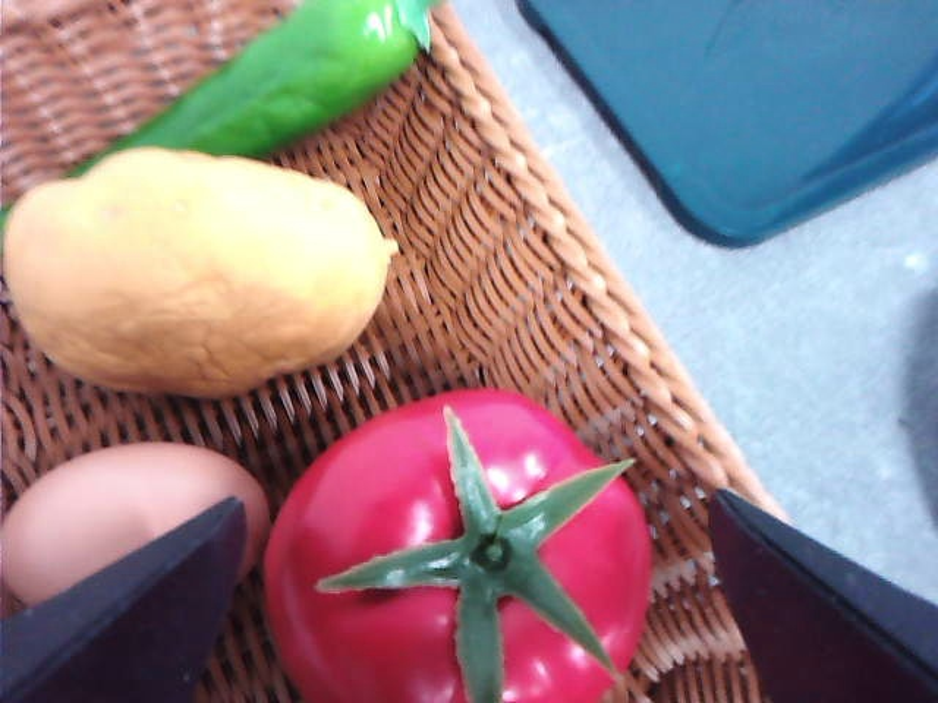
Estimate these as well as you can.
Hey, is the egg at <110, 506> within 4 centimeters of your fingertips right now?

Nope.

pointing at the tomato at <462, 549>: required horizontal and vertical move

Shift it 0.4 centimeters to the left and 0.9 centimeters down.

